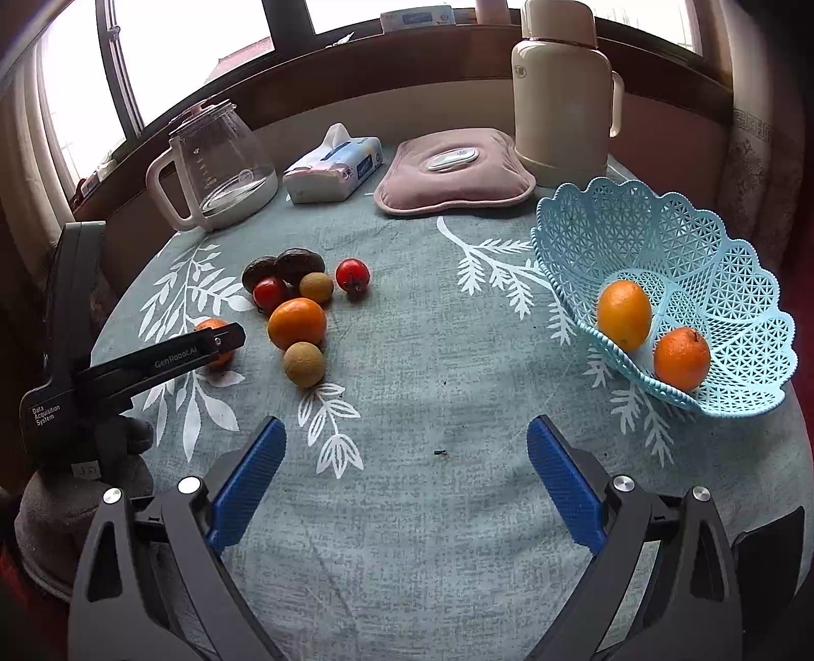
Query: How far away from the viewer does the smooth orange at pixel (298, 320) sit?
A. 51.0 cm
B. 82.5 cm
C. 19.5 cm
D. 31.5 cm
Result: C
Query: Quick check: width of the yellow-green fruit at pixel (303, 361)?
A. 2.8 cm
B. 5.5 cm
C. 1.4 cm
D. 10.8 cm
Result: A
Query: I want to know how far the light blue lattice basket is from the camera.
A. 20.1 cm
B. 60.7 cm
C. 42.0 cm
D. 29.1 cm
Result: A
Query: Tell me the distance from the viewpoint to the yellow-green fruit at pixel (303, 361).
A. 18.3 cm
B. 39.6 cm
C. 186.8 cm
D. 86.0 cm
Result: A
